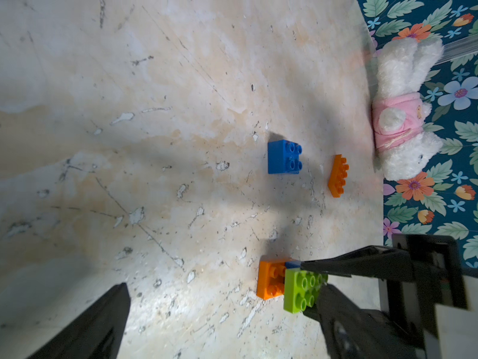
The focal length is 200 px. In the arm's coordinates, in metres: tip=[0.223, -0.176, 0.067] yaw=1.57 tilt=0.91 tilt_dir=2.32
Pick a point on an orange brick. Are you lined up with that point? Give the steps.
Orange brick: pixel (272, 281)
Spot straight below the gripper: (169, 266)
Gap right in the image ~ 0.105 m
Gap up in the image ~ -0.032 m
Image right, in the arm's axes = (cos(yaw), sin(yaw)) = (cos(1.57), sin(1.57)) = (0.001, 1.000)
Image up, in the arm's axes = (-sin(yaw), cos(yaw)) = (-1.000, 0.001)
Move = gap right * image right + gap up * image up = 0.105 * (0.001, 1.000) + (-0.032) * (-1.000, 0.001) = (0.032, 0.105) m
Target = tip + move = (0.223, -0.176) + (0.032, 0.105) = (0.255, -0.071) m
Length of the move = sqrt(0.032**2 + 0.105**2) = 0.110 m
Lined up (within 0.02 m)? 0.110 >= 0.02, so no
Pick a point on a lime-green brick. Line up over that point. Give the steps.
Lime-green brick: pixel (303, 290)
Spot straight below the gripper: (169, 266)
Gap right in the image ~ 0.103 m
Gap up in the image ~ -0.030 m
Image right, in the arm's axes = (cos(yaw), sin(yaw)) = (cos(1.57), sin(1.57)) = (0.001, 1.000)
Image up, in the arm's axes = (-sin(yaw), cos(yaw)) = (-1.000, 0.001)
Move = gap right * image right + gap up * image up = 0.103 * (0.001, 1.000) + (-0.030) * (-1.000, 0.001) = (0.030, 0.103) m
Target = tip + move = (0.223, -0.176) + (0.030, 0.103) = (0.253, -0.073) m
Length of the move = sqrt(0.030**2 + 0.103**2) = 0.107 m
Lined up already (within 0.02 m)? 0.107 >= 0.02, so no
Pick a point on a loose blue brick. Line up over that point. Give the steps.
Loose blue brick: pixel (283, 157)
Spot straight below the gripper: (169, 266)
Gap right in the image ~ 0.109 m
Gap up in the image ~ 0.083 m
Image right, in the arm's axes = (cos(yaw), sin(yaw)) = (cos(1.57), sin(1.57)) = (0.001, 1.000)
Image up, in the arm's axes = (-sin(yaw), cos(yaw)) = (-1.000, 0.001)
Move = gap right * image right + gap up * image up = 0.109 * (0.001, 1.000) + 0.083 * (-1.000, 0.001) = (-0.083, 0.109) m
Target = tip + move = (0.223, -0.176) + (-0.083, 0.109) = (0.140, -0.067) m
Length of the move = sqrt((-0.083)**2 + 0.109**2) = 0.137 m
Lined up already (within 0.02 m)? 0.137 >= 0.02, so no
